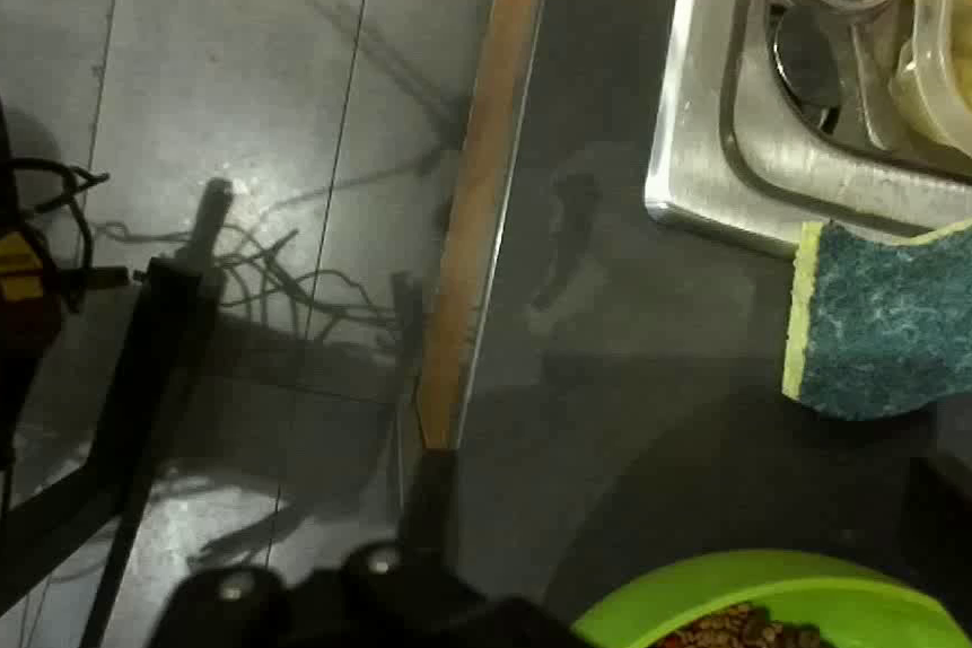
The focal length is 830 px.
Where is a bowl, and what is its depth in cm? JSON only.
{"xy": [734, 577], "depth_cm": 24.5}
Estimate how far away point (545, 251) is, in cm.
29.7
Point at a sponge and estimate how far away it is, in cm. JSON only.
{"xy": [937, 315], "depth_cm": 30.2}
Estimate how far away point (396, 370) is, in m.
1.151
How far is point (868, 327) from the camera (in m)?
0.299
